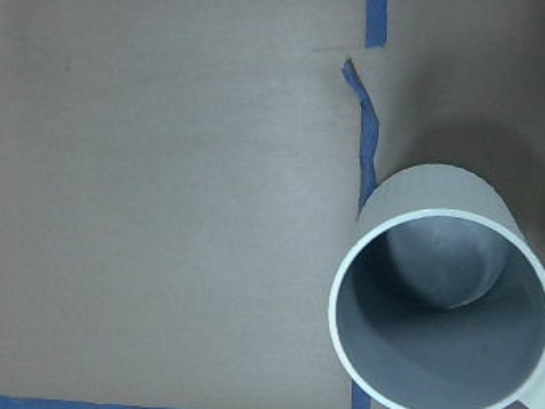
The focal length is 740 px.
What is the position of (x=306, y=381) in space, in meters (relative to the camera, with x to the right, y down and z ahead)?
(0.017, 0.090, 0.383)

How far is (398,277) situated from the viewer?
1.166 ft

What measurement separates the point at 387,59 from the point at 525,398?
158 mm

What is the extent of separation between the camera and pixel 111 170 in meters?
0.369

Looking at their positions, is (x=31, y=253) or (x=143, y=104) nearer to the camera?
(x=143, y=104)

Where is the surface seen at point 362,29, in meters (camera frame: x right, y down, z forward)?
(0.040, -0.079, 0.330)

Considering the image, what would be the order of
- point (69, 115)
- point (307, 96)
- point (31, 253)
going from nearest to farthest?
1. point (307, 96)
2. point (69, 115)
3. point (31, 253)

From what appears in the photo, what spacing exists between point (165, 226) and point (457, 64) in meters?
0.161

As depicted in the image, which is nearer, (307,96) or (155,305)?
(307,96)

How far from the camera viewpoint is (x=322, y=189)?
35.4 centimetres

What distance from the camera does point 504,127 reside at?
0.330m

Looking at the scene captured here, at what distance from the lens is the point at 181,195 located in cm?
36.7

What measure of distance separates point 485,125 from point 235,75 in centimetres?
11.8

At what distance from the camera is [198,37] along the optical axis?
0.344m

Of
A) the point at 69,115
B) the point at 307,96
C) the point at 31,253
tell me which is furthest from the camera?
the point at 31,253

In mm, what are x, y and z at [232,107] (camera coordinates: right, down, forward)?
(-18, -45, 350)

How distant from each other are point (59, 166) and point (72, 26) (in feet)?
0.222

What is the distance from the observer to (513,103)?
0.327 metres

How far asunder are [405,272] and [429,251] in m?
0.016

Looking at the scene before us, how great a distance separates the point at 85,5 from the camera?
1.146 feet

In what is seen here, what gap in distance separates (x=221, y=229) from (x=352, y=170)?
2.80 inches

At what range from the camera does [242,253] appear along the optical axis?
1.213 feet

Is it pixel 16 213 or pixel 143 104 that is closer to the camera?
pixel 143 104
